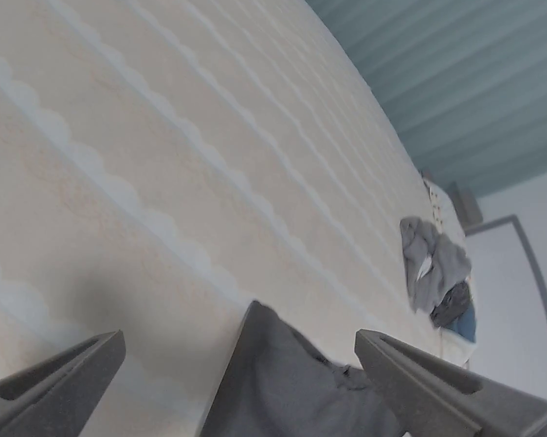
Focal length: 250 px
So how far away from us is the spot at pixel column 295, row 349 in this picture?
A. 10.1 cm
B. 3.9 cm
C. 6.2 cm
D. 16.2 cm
D. 16.2 cm

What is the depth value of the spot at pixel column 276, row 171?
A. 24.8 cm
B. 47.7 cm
A. 24.8 cm

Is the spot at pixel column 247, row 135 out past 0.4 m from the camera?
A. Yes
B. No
B. No

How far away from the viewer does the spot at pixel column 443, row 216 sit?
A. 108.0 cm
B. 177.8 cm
A. 108.0 cm

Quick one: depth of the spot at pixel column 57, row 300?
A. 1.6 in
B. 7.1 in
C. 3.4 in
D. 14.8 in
C. 3.4 in

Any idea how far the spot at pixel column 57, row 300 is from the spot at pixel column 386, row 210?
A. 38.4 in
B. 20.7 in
B. 20.7 in

